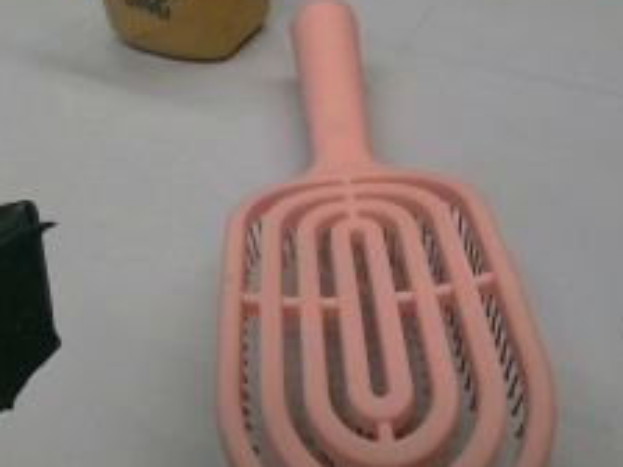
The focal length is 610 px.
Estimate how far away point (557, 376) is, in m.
0.165
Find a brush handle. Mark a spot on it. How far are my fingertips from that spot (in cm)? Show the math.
Where the fingertips would meet: at (341, 240), depth ≈ 11.2 cm
Brush handle: at (326, 37), depth ≈ 24.0 cm
Ahead = object depth - fingertip depth = 24.0 - 11.2 = 12.8 cm
Right of the fingertips ≈ 0.4 cm
Down from the fingertips ≈ -7.3 cm
Straight-line distance = √(ahead² + right² + down²) = √(12.8² + 0.4² + (-7.3)²) = 14.7 cm
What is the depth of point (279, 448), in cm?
12.5
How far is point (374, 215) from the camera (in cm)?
17.6
